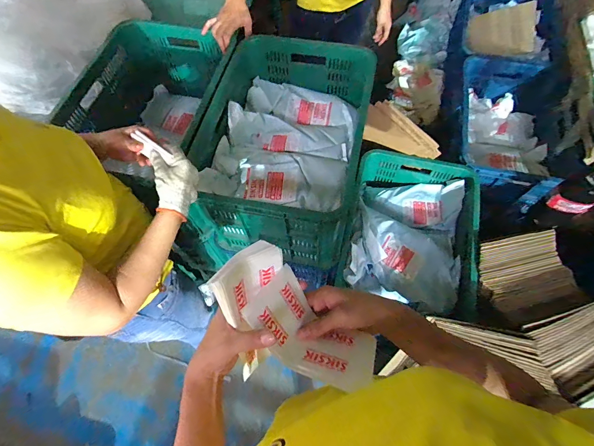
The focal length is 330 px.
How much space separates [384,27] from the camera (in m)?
1.22

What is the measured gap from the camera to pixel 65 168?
1.605 ft

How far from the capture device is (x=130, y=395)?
4.111 ft

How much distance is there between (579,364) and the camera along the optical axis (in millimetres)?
757

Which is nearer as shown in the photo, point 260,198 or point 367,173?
point 260,198

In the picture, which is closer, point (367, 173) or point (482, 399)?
point (482, 399)

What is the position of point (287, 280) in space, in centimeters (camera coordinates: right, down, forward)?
(-1.1, 7.1, 40.9)

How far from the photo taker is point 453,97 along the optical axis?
1.29 m

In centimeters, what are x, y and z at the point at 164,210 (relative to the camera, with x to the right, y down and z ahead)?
(-22.5, -2.1, 55.9)

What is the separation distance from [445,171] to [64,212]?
0.99 meters

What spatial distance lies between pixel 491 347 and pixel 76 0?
1.28 metres

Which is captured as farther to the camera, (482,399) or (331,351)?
(331,351)

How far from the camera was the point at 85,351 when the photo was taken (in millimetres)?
1303

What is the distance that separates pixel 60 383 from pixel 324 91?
1442 millimetres

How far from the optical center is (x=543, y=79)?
3.756 ft

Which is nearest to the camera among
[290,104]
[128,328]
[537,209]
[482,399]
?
[482,399]

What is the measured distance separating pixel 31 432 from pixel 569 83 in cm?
222.7

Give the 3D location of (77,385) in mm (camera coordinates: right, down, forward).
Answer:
(-845, 627, 1268)

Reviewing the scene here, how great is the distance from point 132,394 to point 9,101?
1054 mm

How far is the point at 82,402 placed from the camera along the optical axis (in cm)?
124.8

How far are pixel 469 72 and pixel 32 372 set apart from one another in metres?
2.01

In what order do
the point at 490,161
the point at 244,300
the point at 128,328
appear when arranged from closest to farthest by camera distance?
the point at 244,300
the point at 128,328
the point at 490,161

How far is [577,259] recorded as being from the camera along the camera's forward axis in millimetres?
1035
